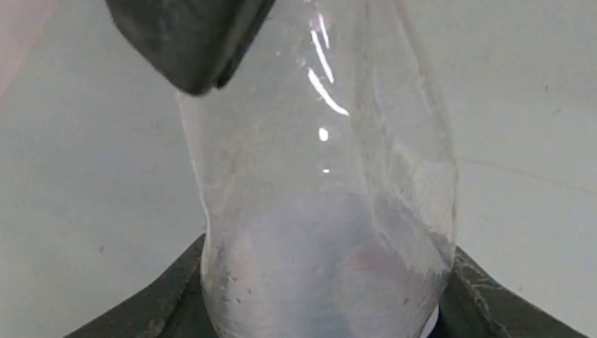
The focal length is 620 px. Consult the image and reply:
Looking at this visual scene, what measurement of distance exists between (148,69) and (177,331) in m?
0.479

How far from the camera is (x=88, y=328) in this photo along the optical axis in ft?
0.303

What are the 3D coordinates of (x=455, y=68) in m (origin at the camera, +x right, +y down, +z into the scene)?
(0.099, -0.063, 0.384)

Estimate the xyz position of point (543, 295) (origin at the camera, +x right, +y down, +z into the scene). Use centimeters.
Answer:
(12.4, 6.4, 30.4)

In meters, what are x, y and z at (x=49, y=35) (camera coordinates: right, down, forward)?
(-0.254, -0.137, 0.653)

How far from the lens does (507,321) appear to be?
8.9 centimetres

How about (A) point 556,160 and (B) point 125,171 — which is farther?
(B) point 125,171

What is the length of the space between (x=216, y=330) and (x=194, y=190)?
1.152 feet

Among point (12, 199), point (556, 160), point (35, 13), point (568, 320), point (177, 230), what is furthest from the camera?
point (35, 13)

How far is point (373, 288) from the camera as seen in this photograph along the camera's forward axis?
0.302ft

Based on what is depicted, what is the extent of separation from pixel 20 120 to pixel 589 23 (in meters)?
0.511

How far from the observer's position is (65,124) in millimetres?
572

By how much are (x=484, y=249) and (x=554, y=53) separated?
0.125m

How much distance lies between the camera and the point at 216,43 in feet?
0.192

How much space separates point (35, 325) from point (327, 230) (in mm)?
456

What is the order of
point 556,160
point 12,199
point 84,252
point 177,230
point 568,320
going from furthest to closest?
1. point 12,199
2. point 84,252
3. point 177,230
4. point 556,160
5. point 568,320

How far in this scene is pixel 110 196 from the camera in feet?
1.642

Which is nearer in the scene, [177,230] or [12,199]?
[177,230]

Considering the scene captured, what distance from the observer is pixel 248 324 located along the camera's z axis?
0.096 meters

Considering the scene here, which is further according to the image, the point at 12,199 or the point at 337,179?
the point at 12,199

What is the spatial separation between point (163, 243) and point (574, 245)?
0.913 ft

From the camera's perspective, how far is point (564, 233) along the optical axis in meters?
0.310

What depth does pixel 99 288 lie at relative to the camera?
0.465 m
